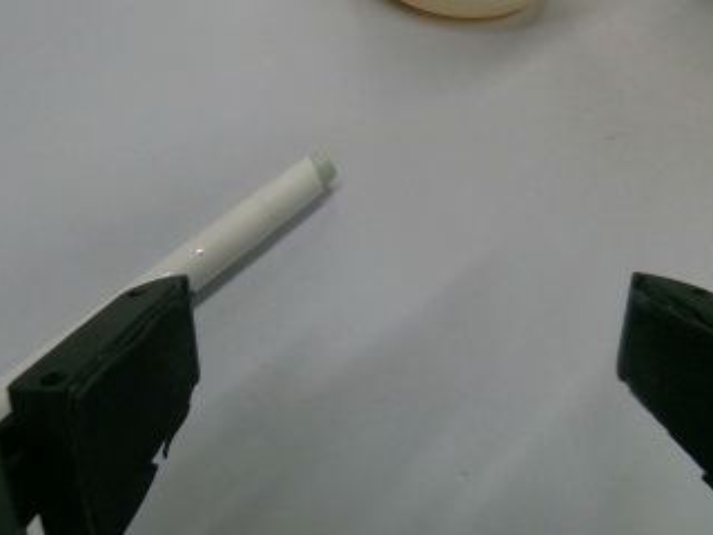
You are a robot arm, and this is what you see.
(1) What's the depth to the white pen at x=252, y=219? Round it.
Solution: 0.14 m
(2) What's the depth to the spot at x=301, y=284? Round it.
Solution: 0.14 m
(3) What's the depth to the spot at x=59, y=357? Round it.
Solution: 0.06 m
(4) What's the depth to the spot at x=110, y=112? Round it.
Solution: 0.17 m
